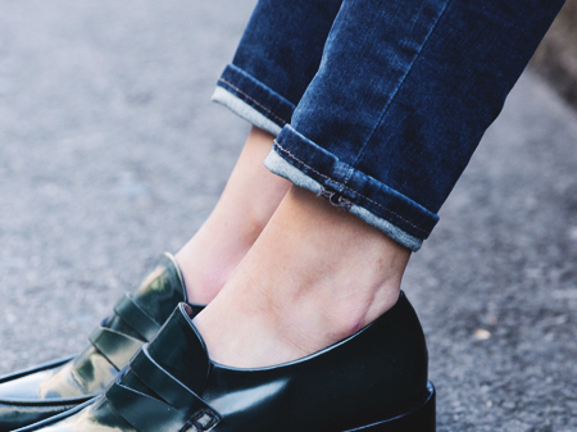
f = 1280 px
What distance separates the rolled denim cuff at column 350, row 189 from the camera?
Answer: 642 millimeters.
